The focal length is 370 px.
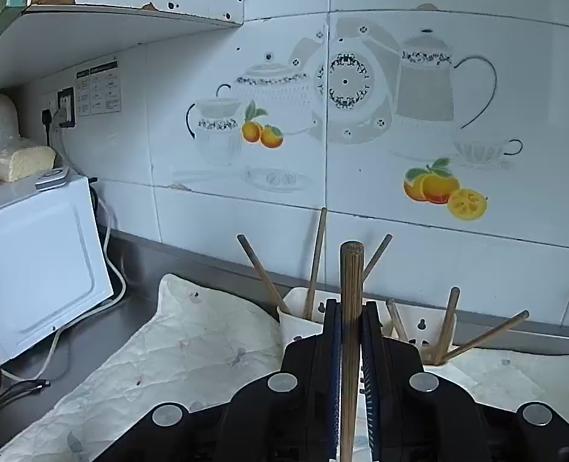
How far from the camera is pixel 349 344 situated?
0.384 ft

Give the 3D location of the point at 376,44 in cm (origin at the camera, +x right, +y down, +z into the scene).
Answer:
(9.7, -21.0, 36.7)

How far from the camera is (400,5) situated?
13.29 inches

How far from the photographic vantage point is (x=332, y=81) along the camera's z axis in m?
0.409

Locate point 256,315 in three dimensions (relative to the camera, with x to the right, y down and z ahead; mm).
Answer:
(-44, 126, 548)

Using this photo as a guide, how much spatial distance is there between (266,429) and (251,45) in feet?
1.545

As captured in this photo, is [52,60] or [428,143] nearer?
[428,143]

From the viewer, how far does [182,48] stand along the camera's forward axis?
0.497 m

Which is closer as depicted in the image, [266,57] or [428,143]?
[428,143]

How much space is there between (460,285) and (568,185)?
0.180 m

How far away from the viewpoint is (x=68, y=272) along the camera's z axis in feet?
1.923

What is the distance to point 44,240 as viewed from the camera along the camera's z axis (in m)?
0.536

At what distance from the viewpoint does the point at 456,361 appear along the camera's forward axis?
0.414 m

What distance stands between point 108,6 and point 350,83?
0.278 metres

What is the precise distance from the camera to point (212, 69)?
0.485 m

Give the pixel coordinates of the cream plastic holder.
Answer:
(296, 300)

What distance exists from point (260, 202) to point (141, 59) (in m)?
0.327
